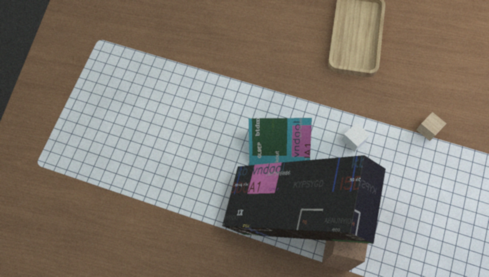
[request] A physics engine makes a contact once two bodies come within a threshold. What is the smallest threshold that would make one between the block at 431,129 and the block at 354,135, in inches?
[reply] 2.9 inches.
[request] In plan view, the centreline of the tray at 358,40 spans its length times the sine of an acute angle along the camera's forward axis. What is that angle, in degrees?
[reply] 80°.
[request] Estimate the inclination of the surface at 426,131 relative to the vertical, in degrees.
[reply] 1°.
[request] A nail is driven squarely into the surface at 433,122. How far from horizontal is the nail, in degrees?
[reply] 90°.
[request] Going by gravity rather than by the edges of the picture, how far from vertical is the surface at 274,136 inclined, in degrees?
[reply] 43°.
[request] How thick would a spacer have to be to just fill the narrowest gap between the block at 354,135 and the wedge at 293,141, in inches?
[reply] 1.8 inches.
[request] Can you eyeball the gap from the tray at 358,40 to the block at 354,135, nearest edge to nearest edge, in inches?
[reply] 3.4 inches.
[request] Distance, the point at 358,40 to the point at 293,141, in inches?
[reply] 8.0 inches.
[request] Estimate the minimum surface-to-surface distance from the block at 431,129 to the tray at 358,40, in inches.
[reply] 3.9 inches.
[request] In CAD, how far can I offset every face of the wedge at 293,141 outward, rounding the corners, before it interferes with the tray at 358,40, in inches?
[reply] 4.1 inches.
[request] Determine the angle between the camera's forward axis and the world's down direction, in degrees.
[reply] 20°.
